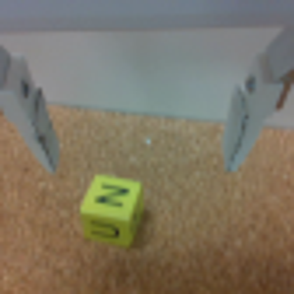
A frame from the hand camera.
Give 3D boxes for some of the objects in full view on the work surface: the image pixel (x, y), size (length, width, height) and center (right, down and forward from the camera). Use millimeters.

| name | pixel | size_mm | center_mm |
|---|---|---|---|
| yellow letter cube | [110, 208] | [38, 36, 35] | [-24, 47, 268] |

